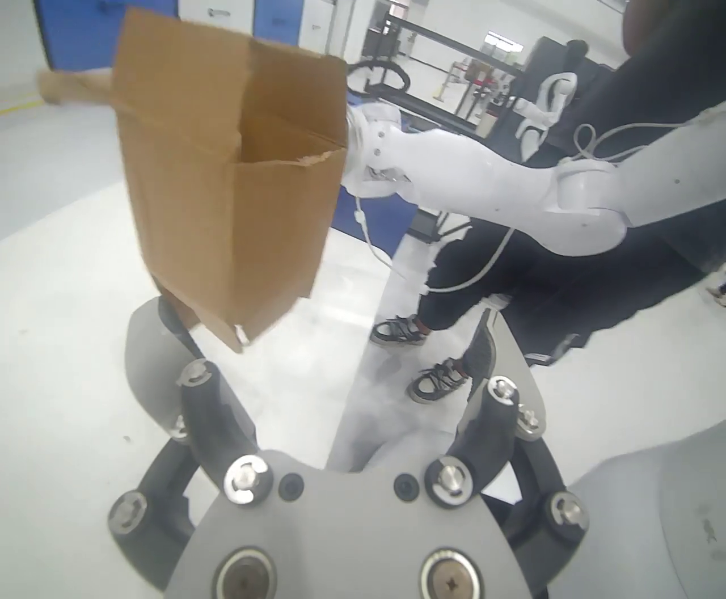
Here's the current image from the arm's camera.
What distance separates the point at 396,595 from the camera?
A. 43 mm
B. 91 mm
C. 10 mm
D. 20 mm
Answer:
A
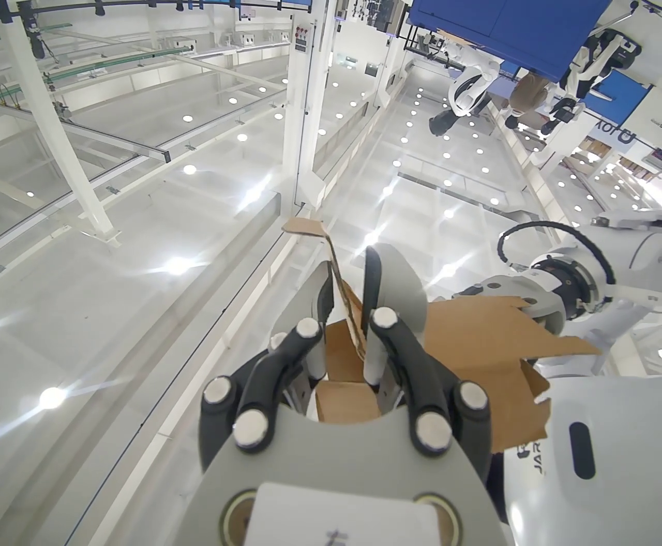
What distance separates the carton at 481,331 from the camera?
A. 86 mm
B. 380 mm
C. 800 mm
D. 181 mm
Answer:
D
